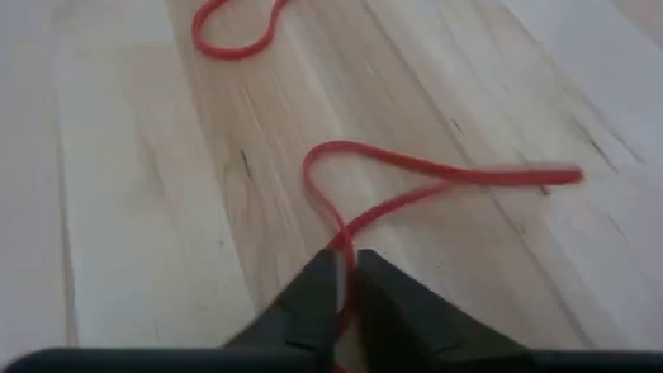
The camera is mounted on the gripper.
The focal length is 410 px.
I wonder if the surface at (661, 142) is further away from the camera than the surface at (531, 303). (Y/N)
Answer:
Y.
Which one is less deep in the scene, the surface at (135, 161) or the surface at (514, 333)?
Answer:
surface at (514, 333)
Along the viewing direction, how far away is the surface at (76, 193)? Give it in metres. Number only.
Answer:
0.119
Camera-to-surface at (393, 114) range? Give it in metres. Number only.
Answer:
0.132
